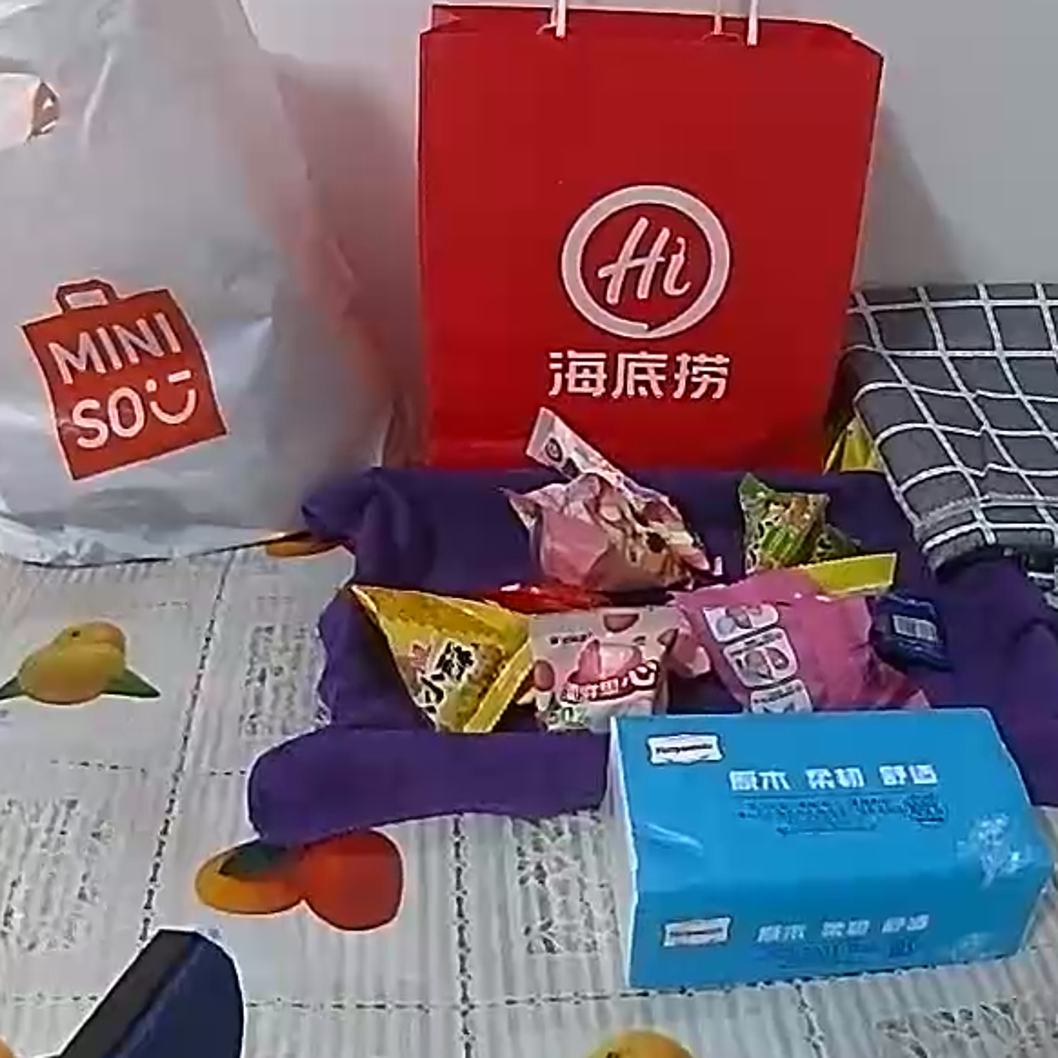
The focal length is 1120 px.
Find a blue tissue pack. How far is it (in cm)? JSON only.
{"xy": [822, 846], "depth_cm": 38.1}
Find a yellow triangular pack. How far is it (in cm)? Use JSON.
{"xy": [446, 660], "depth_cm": 46.8}
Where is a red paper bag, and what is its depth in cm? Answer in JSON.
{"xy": [646, 239], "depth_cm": 53.7}
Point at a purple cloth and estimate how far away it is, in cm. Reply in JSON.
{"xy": [419, 775], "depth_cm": 43.8}
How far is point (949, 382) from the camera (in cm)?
67.1
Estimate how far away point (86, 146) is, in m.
0.398
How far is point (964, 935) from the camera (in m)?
0.404
